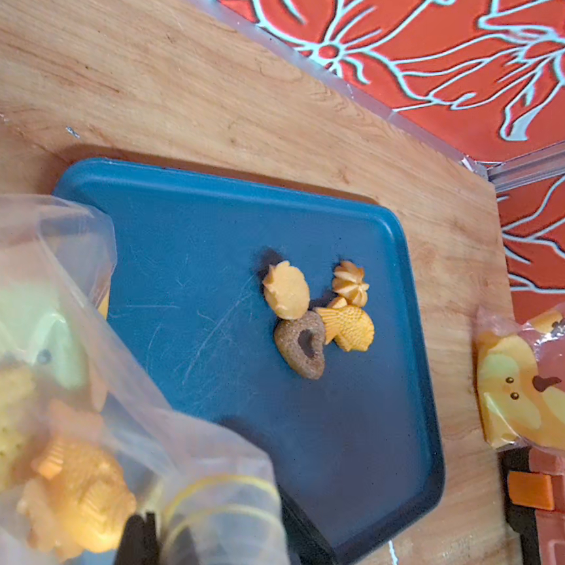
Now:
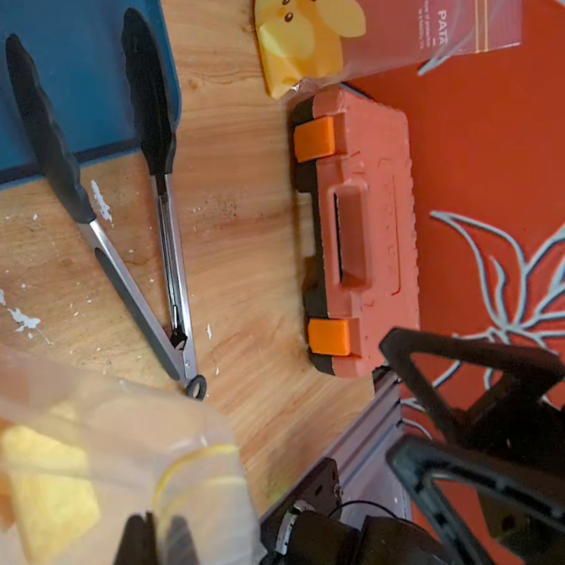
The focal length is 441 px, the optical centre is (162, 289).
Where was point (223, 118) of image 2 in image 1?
[459, 468]
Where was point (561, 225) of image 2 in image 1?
out of view
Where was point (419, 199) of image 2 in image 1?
out of view
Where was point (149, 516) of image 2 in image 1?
on the gripper
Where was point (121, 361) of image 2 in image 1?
out of view
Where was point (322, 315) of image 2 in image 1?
out of view
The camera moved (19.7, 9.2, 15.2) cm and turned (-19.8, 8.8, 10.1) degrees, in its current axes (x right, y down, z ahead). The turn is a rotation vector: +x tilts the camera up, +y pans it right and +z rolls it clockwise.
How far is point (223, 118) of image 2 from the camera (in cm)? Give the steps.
Match in image 1: (459, 468)
Lens distortion: small, but non-square pixels can throw off triangulation
Depth by eye ≈ 38.5 cm
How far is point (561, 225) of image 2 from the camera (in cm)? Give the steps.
Match in image 1: out of view, so can't triangulate
Depth by eye ≈ 47.8 cm
